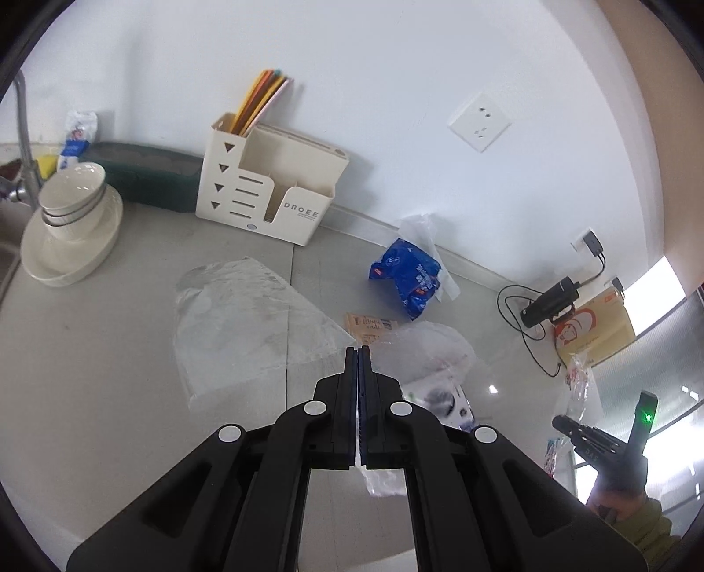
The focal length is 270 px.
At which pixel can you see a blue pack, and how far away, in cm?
(x=409, y=273), 45.9 cm
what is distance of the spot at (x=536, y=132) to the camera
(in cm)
Roughly 36.3 cm from the viewpoint.
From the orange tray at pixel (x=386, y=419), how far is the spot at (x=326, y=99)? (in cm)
I don't see an orange tray.
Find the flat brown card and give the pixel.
(x=370, y=326)
